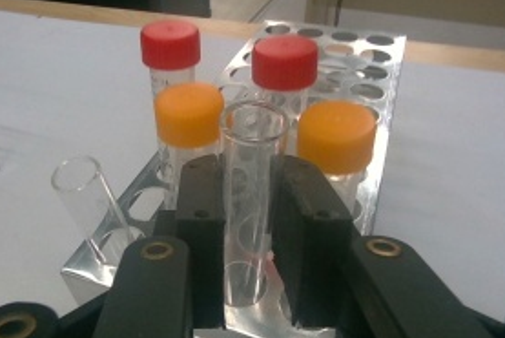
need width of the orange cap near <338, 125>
2.0 cm
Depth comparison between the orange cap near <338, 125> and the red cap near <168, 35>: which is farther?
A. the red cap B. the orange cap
A. the red cap
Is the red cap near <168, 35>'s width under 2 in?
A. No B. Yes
B. Yes
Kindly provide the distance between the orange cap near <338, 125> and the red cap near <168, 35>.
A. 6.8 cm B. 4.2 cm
A. 6.8 cm
